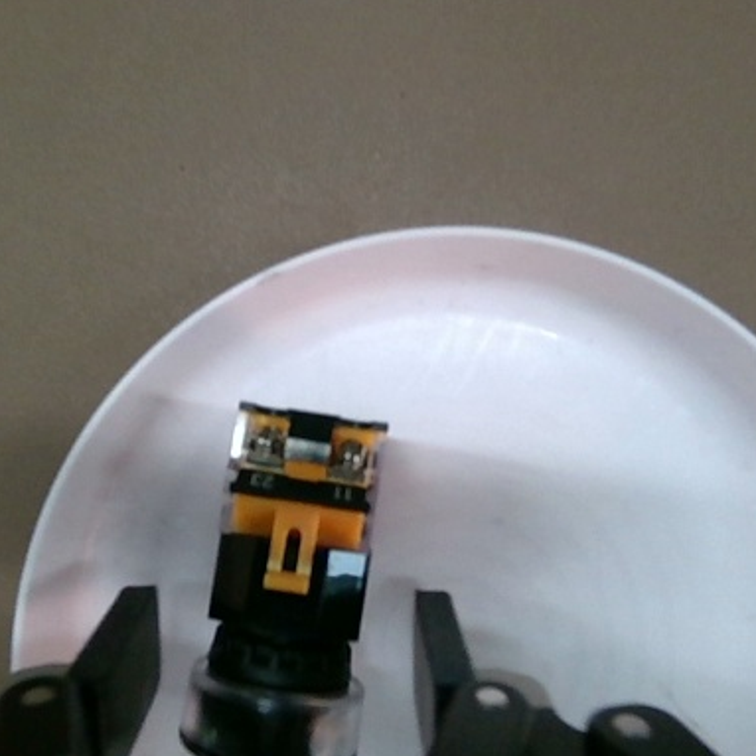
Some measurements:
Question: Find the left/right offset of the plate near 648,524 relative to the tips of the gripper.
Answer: Right by 8 cm

